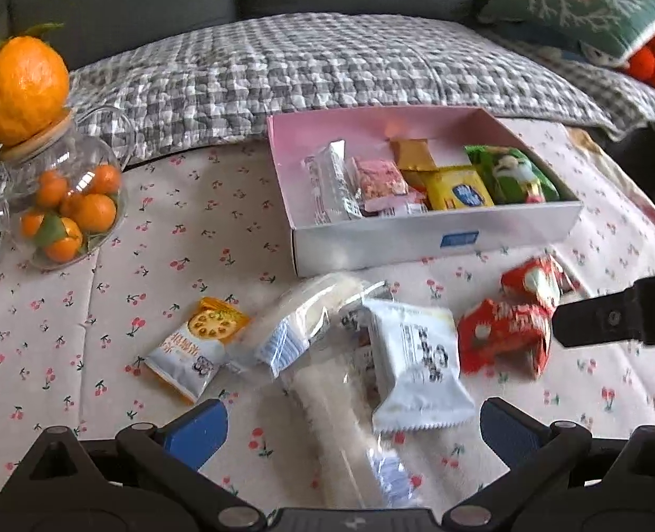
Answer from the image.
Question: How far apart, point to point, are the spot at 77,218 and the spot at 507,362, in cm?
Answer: 37.9

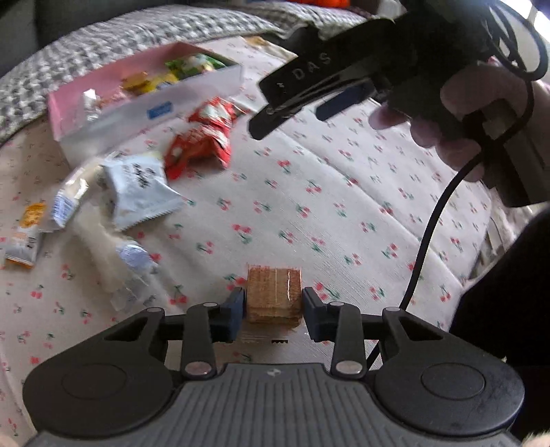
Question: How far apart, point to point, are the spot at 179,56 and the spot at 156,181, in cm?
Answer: 32.5

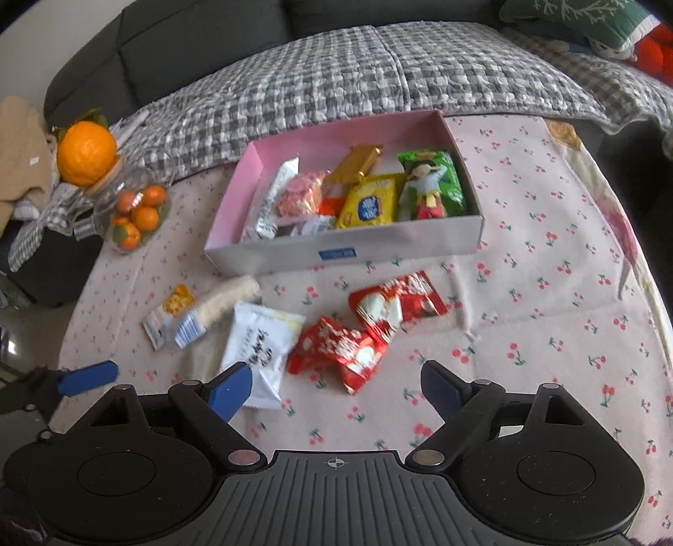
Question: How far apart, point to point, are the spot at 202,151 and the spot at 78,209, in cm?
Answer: 36.1

